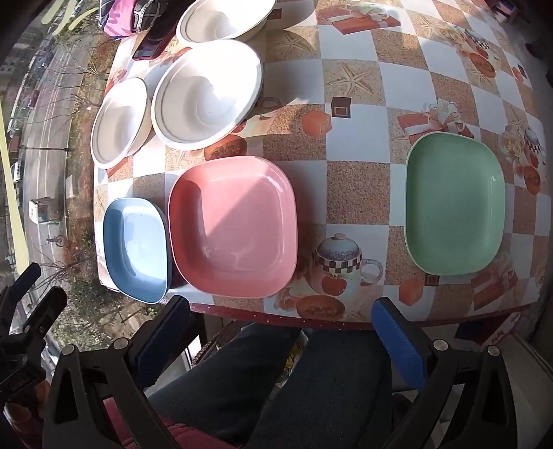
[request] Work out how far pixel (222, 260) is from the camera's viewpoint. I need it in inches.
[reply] 10.1 inches.
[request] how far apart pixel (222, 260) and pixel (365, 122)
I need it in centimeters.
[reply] 22.1 centimeters.
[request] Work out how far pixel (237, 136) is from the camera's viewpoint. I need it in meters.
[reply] 0.225 meters.
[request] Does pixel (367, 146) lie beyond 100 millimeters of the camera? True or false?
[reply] True.
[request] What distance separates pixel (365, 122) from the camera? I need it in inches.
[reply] 7.5 inches.
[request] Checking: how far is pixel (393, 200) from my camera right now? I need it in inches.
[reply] 7.7 inches.
